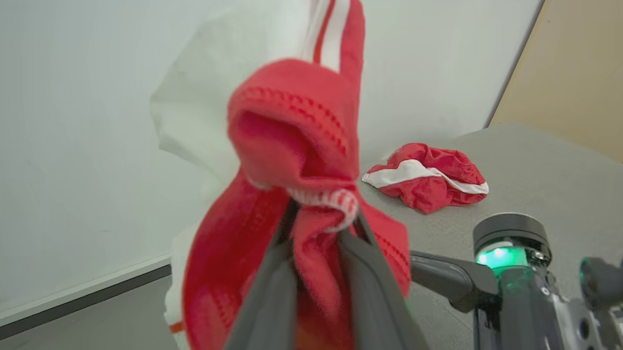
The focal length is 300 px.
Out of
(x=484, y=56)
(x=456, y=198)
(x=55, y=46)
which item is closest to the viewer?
(x=55, y=46)

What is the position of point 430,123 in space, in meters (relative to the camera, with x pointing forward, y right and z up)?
(1.233, 0.495, 0.216)

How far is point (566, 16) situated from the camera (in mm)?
1122

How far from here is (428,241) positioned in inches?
19.65

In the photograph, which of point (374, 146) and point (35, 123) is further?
point (374, 146)

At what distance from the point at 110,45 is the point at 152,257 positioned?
0.485 metres

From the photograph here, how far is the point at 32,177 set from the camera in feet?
1.620

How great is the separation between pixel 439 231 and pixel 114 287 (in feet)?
2.388

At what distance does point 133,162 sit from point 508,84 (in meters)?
1.555

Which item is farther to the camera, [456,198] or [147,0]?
[456,198]

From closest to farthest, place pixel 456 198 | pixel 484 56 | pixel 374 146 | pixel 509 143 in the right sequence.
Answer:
pixel 456 198
pixel 509 143
pixel 374 146
pixel 484 56

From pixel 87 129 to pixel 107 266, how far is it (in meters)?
0.329

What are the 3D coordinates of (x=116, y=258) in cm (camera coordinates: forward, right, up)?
(66.3, -43.7, -18.7)

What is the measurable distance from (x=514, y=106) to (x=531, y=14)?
406mm

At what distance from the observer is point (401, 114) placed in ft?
3.526

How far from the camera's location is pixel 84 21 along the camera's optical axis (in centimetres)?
44.3

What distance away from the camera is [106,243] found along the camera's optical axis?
632 mm

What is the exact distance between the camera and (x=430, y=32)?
0.953 metres

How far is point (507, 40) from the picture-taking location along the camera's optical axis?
128.8cm

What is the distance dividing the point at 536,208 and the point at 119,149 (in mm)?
813

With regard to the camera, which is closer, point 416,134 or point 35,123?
point 35,123

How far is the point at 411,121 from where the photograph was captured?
3.729 feet

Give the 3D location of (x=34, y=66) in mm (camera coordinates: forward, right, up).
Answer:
(431, -412, 162)
